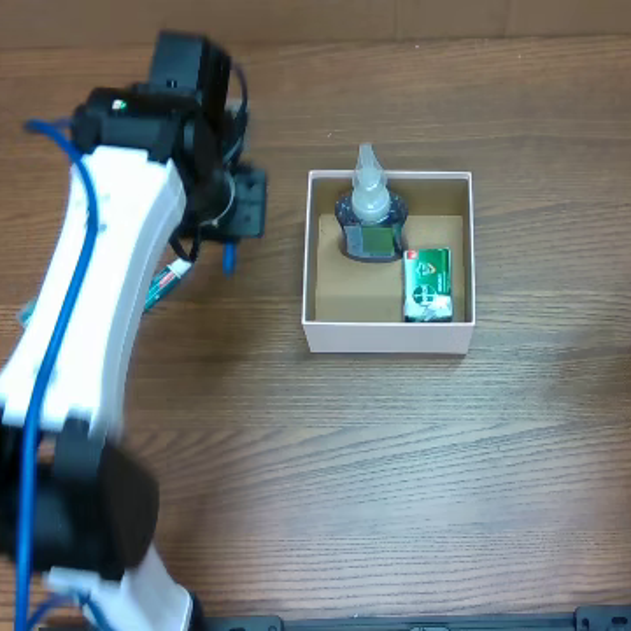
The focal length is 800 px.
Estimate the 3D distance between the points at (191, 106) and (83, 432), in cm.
23.0
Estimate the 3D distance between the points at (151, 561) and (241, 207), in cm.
30.0
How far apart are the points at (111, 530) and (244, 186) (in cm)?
34.5
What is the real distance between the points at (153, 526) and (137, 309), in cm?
14.1
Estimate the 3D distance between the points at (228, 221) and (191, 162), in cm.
16.3
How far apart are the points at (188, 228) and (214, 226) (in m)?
0.026
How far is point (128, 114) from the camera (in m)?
0.520
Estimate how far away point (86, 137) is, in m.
0.512
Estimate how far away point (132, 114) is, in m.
0.520
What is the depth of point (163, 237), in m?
0.523
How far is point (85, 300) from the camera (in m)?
0.462
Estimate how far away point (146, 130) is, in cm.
51.5
